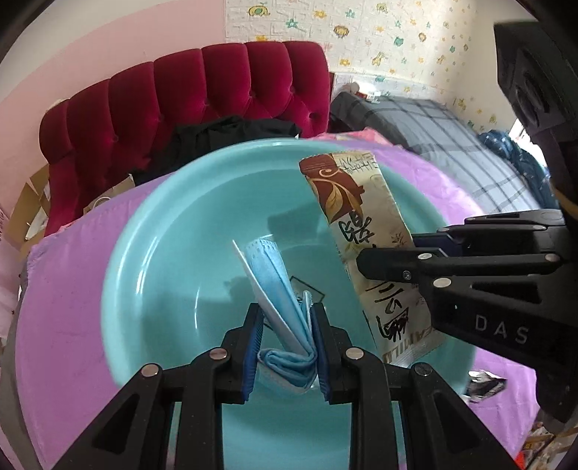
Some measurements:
From this vantage point, how far off is point (308, 218)? (Unit: centimeters) Round it. Tell me briefly. Answer: From the viewpoint of this photo, point (308, 218) is 24 cm away.
distance camera point (447, 284)
(Unit: centimeters) Round it. Tell me briefly. Answer: In this image, the depth of point (447, 284) is roughly 7 cm.
Work out how far point (434, 244) is from the camera's viewpoint. (Unit: centimeters) Round it. Tell me briefly. Answer: Point (434, 244) is at a depth of 11 cm.
Measured from the camera, is point (444, 344) farther than point (180, 328)? Answer: no
For point (464, 182) and point (426, 248), whose distance to the camera is larger? Tell me briefly. Answer: Seen from the camera, of point (464, 182) and point (426, 248) the further one is point (464, 182).
